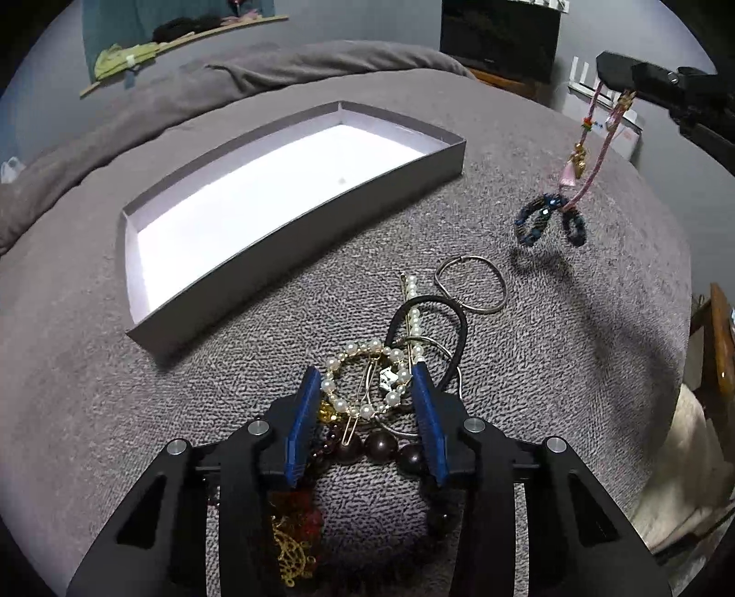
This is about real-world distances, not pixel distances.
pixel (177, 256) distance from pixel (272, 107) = 40.0 centimetres
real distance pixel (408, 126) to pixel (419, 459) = 29.4 centimetres
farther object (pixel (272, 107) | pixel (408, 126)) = Pixel (272, 107)
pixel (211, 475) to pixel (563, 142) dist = 55.2 centimetres
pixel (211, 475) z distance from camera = 6.1 centimetres
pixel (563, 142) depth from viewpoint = 32.6 centimetres
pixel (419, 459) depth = 9.8 centimetres
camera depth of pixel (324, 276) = 16.7 centimetres
